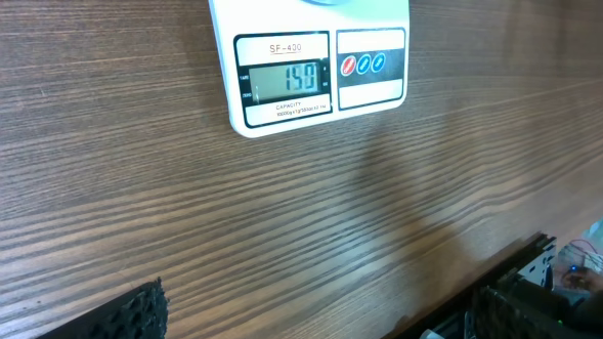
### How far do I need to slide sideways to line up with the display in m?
That's 0.024 m to the left.

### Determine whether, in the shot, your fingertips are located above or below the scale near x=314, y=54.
The fingertips appear below the scale near x=314, y=54 in the shot.

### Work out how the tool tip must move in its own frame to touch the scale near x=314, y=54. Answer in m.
It's 0.009 m to the left, 0.053 m up and 0.165 m forward.

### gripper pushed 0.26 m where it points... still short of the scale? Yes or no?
No.

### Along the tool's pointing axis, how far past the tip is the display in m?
Approximately 0.153 m.

